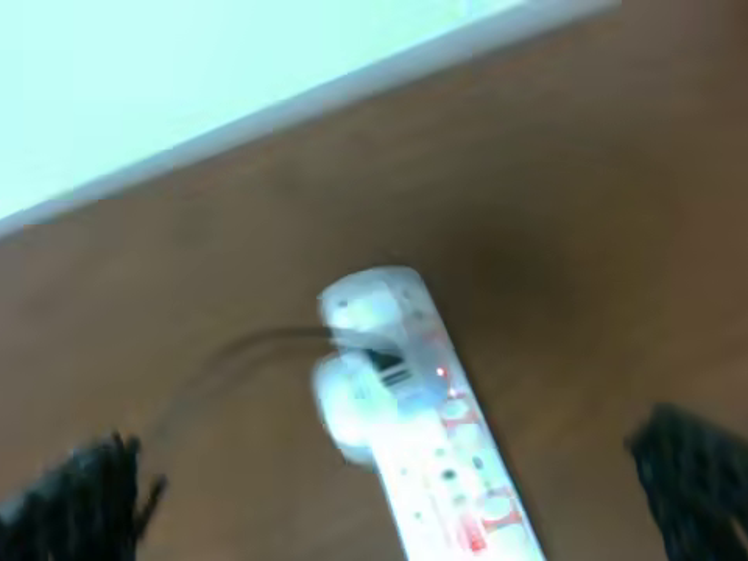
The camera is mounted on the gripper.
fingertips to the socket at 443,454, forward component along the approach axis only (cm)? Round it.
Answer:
14 centimeters
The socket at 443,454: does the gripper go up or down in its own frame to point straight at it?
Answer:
down
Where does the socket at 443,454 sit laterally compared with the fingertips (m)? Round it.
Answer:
right: 0.04 meters
